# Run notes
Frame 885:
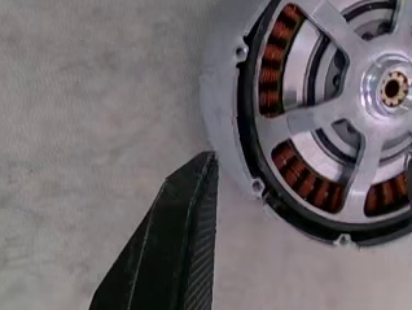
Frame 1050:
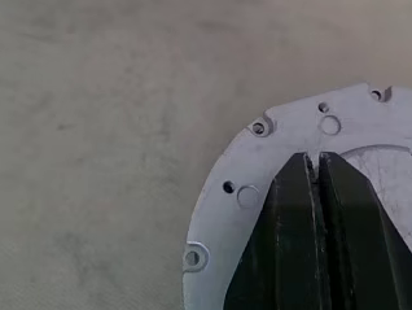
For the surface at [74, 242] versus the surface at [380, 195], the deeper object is the surface at [74, 242].
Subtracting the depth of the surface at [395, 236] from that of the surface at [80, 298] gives 5.6 cm.
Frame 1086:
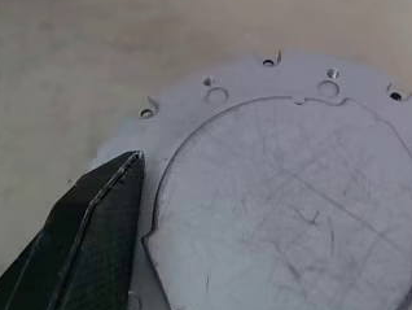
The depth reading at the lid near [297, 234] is 9.3 cm.
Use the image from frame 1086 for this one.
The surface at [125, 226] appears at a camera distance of 9.3 cm.
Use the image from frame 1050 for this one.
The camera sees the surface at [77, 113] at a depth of 14.9 cm.
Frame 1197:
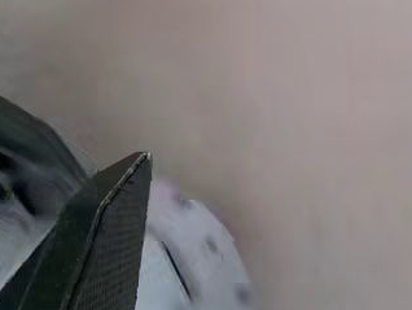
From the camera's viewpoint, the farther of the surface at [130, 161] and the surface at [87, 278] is the surface at [130, 161].
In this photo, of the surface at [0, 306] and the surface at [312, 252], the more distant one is the surface at [312, 252].
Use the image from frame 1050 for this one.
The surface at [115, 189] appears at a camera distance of 14.3 cm.
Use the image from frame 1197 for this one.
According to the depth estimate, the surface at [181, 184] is 20.4 cm from the camera.
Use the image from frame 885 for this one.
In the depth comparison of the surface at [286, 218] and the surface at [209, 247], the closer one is the surface at [209, 247].
